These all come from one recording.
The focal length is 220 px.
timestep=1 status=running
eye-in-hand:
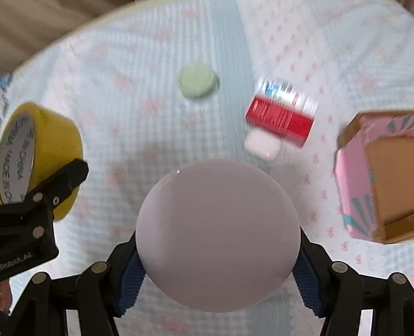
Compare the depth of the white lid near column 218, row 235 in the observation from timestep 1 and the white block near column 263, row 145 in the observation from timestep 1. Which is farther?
The white block
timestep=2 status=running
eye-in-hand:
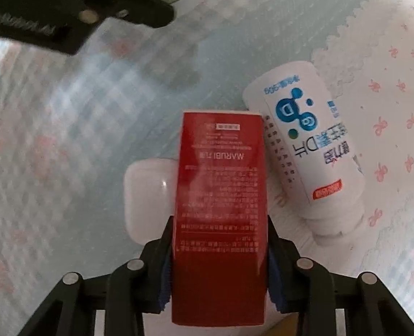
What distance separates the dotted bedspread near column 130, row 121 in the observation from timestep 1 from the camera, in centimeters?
~41.5 centimeters
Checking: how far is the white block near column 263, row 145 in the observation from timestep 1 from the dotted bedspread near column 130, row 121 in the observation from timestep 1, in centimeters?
~25.7 centimeters
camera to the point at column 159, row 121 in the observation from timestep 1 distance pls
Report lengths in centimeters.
~40.2 centimeters
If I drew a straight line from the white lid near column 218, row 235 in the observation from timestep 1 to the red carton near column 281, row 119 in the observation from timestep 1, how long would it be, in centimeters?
~28.0 centimeters
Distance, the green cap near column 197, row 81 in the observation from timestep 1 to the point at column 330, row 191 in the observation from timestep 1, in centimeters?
~30.6 centimeters
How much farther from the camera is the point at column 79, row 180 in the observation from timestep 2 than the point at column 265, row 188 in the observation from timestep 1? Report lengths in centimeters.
5.5 centimeters
